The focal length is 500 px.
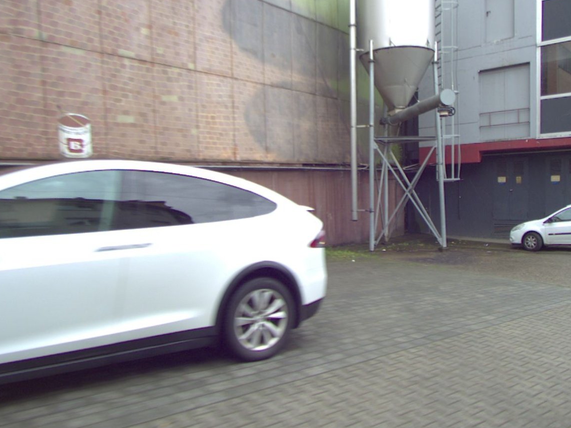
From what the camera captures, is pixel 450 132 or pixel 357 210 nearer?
pixel 357 210

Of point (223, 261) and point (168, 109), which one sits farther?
point (168, 109)

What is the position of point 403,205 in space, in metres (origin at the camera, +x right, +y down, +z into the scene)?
(4.16, -0.29, 17.23)

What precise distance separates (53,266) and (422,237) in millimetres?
17301

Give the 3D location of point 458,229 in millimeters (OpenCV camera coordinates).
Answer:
(7122, 601, 20045)

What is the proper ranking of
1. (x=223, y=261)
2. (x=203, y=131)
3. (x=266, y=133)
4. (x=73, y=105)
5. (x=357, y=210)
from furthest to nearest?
(x=357, y=210) > (x=266, y=133) > (x=203, y=131) > (x=73, y=105) > (x=223, y=261)

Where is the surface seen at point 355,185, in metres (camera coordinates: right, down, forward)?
(2.26, -0.87, 15.86)

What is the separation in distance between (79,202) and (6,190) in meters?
0.43

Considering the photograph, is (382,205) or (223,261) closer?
(223,261)

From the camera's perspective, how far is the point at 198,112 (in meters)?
13.0

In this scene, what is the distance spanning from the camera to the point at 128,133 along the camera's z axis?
11510mm

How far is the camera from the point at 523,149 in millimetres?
17976

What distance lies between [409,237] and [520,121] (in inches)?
226

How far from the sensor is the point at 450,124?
18.9 m

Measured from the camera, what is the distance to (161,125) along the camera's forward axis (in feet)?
40.0

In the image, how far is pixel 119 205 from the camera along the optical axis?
371cm

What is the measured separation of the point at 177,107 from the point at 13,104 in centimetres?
377

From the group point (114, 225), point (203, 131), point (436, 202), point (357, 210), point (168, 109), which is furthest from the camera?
point (436, 202)

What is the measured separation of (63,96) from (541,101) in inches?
588

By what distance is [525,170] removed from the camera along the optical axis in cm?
1810

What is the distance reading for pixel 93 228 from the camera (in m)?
3.53

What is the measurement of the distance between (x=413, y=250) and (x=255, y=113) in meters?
6.51

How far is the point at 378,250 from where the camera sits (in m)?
15.7
